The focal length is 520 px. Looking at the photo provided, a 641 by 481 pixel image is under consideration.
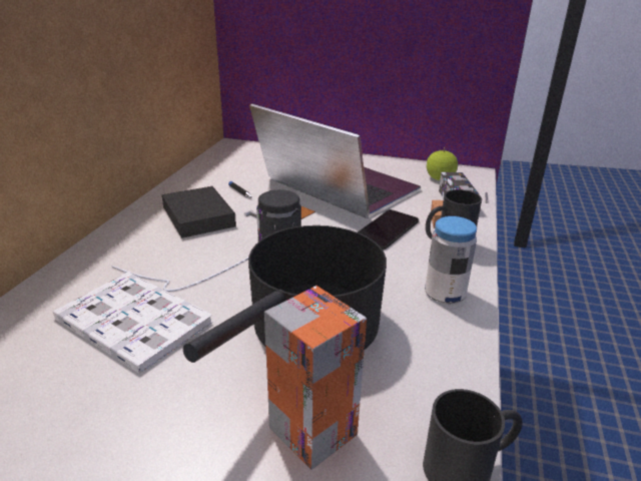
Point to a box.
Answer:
(313, 373)

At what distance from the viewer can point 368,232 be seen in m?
1.05

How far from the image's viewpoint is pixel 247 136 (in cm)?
154.5

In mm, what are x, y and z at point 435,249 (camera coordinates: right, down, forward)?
(181, 13, 826)

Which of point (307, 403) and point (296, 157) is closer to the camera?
point (307, 403)

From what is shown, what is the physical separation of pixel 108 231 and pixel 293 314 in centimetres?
65.2

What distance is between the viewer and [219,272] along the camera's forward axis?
924 mm

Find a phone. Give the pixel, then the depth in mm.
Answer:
(389, 227), 1070 mm

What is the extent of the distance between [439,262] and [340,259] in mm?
159

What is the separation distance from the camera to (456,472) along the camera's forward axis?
0.54m

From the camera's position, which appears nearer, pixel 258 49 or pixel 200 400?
pixel 200 400

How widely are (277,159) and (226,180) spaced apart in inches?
5.95

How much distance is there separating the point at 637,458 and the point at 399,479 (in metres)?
1.19

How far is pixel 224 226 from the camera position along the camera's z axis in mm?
1067

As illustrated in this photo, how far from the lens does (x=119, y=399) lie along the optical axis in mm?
669

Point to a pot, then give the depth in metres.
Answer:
(299, 272), 0.879 metres

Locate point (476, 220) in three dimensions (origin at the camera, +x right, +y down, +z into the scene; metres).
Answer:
(0.289, -0.036, 0.974)

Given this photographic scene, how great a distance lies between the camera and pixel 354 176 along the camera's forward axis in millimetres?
1068

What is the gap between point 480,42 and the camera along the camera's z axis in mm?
1257

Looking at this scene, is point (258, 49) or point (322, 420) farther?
point (258, 49)
